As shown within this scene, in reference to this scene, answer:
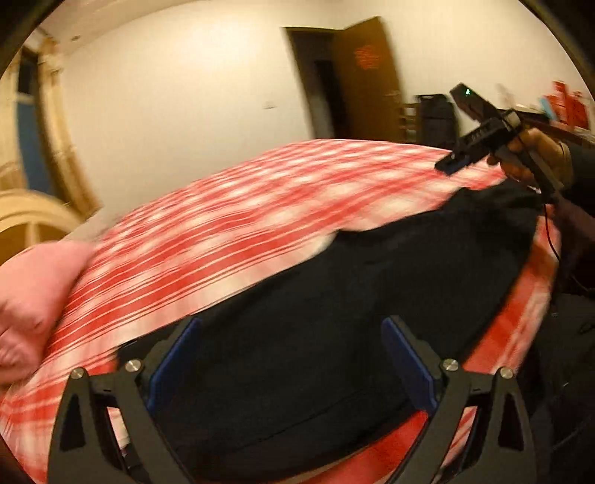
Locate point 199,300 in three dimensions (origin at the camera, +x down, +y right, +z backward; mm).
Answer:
(65, -126, -291)

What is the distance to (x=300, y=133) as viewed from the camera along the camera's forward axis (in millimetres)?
2416

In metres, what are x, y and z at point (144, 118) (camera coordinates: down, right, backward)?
(-1.304, -1.408, -1.558)

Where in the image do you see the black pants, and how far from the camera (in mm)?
[335,320], 211 mm

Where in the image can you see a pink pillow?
(34, 294)

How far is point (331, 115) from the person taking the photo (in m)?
3.96

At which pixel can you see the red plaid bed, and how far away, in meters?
[231, 223], 0.504 meters

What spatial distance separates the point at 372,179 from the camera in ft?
1.77

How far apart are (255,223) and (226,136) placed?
203.8cm

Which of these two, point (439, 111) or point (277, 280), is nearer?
point (277, 280)

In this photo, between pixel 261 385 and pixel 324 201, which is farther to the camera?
pixel 324 201

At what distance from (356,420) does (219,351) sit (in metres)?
0.14

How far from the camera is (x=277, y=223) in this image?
1.478 feet

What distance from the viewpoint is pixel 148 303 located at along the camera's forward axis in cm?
31.0

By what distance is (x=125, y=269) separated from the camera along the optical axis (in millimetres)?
447

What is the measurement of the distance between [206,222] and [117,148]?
1980mm

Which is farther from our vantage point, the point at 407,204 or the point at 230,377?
the point at 407,204

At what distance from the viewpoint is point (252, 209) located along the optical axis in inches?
21.98

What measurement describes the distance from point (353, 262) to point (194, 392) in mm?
226

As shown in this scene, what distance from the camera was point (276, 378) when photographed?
17.3cm
